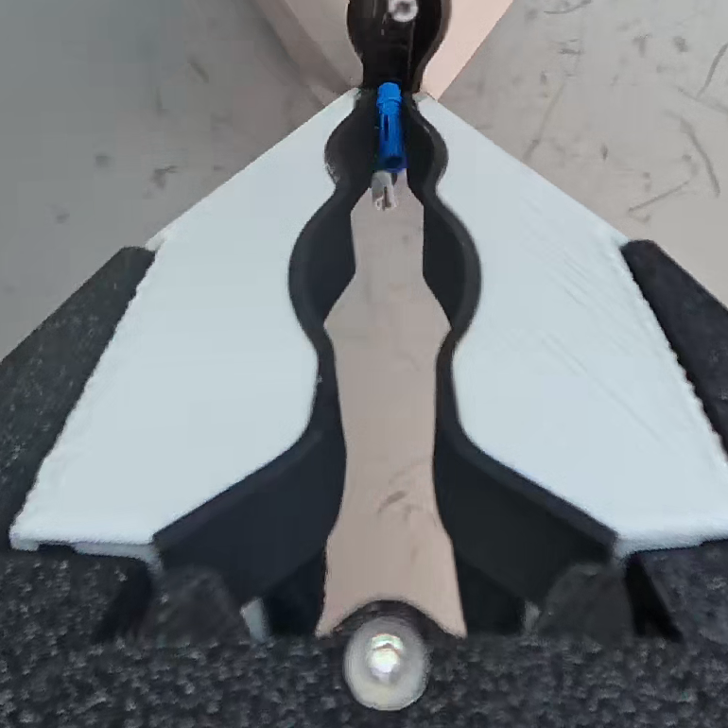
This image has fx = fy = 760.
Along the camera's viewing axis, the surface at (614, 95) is 190 mm out.
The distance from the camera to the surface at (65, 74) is 173 mm.
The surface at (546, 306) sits 87 mm from the camera.
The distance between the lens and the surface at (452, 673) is 58 mm.
